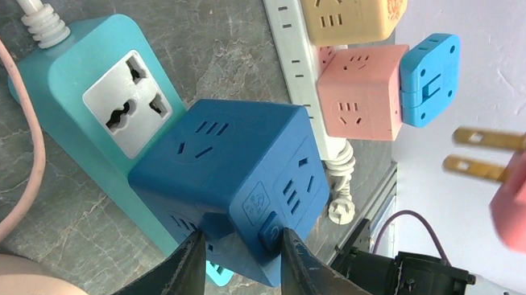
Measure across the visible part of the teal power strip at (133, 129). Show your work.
Real span ≈ 5.5 cm
Opposite edges: (77, 162), (182, 102)
Span in pixels = √((182 − 77)² + (162 − 102)²) = 121 px
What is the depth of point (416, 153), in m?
0.68
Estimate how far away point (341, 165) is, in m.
0.38
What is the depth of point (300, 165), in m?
0.15
